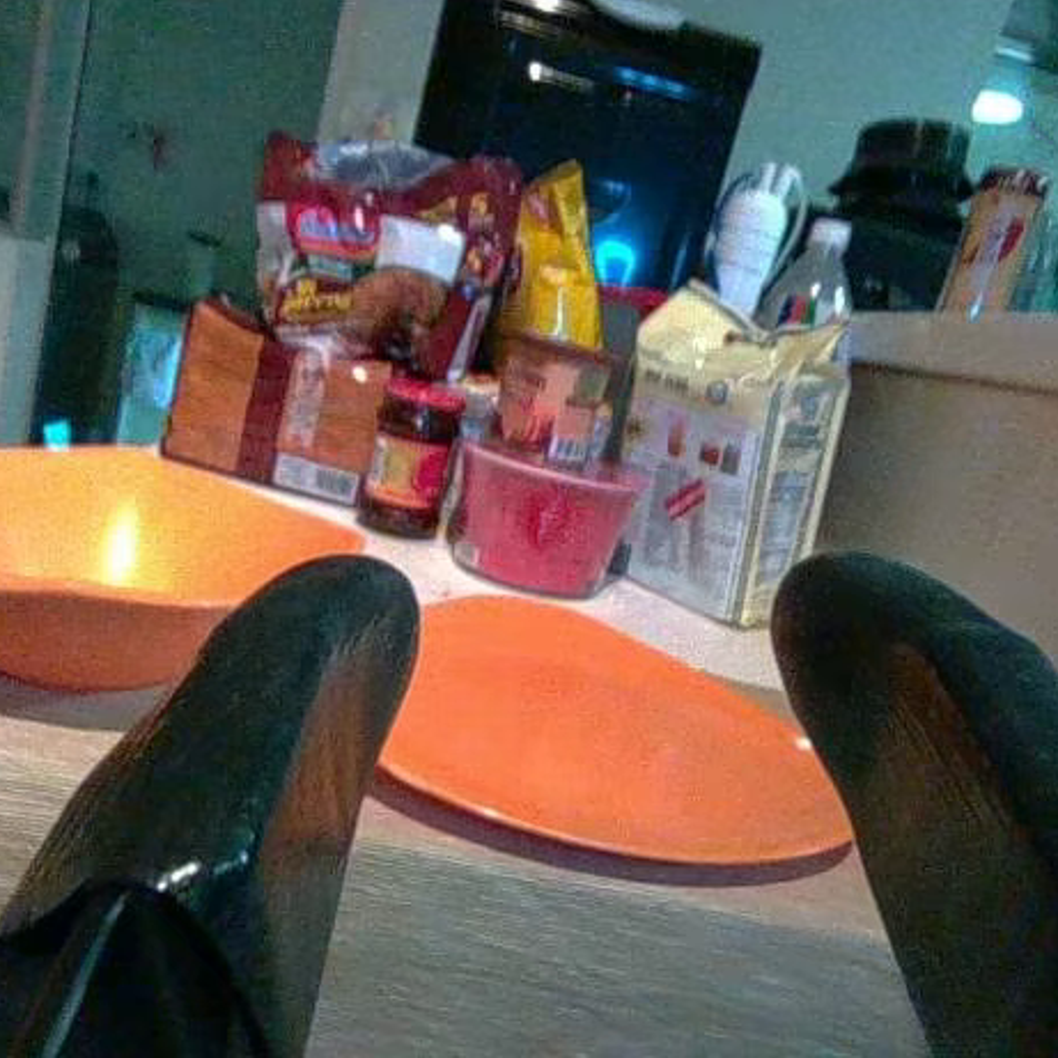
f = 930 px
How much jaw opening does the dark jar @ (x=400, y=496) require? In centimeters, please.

roughly 5.2 cm

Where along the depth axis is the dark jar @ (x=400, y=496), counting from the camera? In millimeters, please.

roughly 641 mm

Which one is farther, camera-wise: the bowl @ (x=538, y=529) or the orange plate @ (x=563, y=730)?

the bowl

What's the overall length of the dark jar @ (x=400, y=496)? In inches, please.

roughly 4.2 in

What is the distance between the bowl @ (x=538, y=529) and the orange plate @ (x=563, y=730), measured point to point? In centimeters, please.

roughly 21.7 cm

